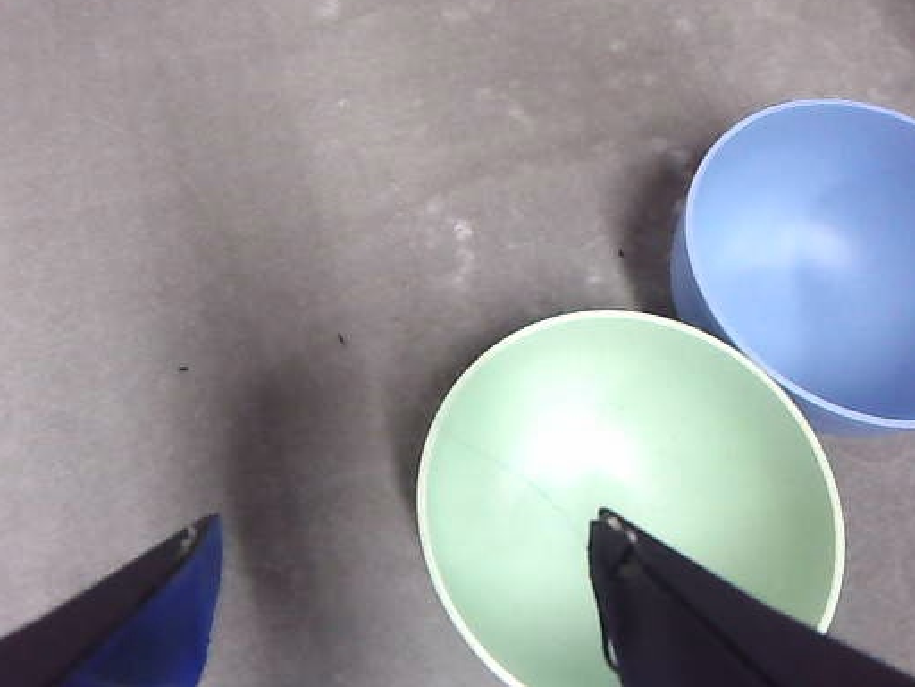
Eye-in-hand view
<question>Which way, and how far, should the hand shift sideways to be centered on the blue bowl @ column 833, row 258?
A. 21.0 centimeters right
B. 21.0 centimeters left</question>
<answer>A.</answer>
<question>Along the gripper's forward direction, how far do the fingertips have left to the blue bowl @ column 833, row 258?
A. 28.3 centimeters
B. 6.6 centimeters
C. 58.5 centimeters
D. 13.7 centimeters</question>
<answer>A.</answer>
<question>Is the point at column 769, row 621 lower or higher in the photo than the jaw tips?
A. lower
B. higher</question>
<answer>A.</answer>
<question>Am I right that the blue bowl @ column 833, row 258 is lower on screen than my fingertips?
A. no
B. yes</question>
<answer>A.</answer>
